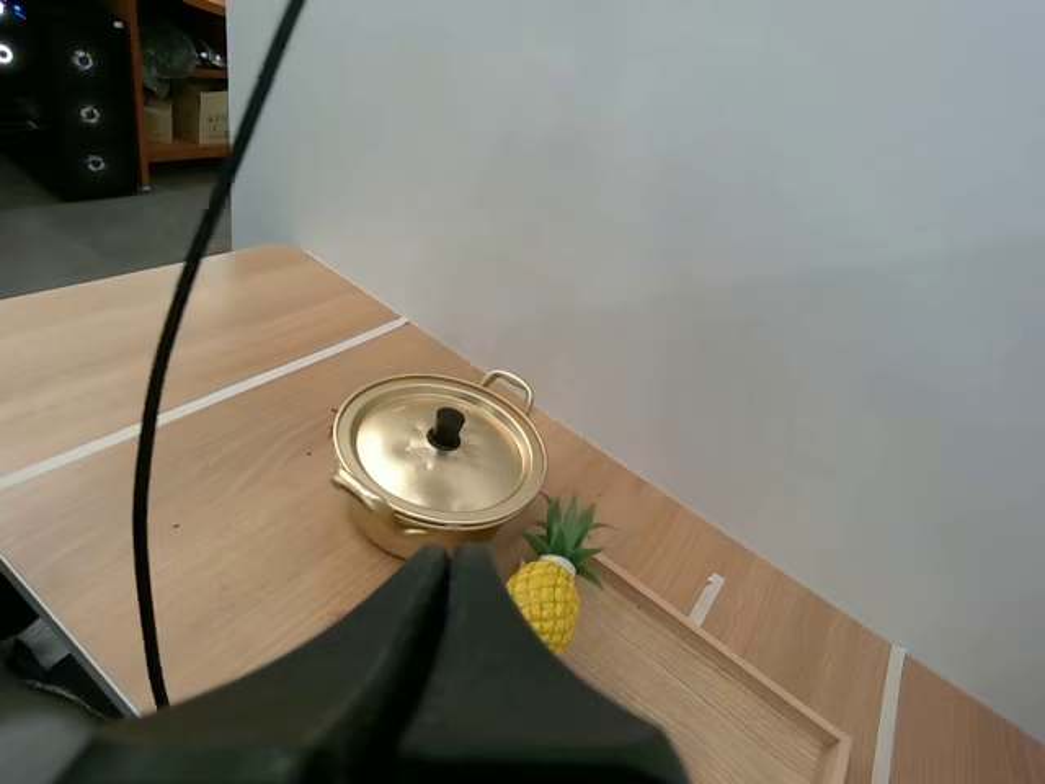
Check whether the width of the lid @ (x=436, y=445) is under 0.3 m.

yes

Depth of the toy pineapple @ (x=542, y=588) from the viewer? (in m) Tell me briefly.

0.425 m or so.

From where this photo was taken, how far away is the lid @ (x=436, y=445)? (in m) Tell me briefly.

Estimated at 0.492 m.

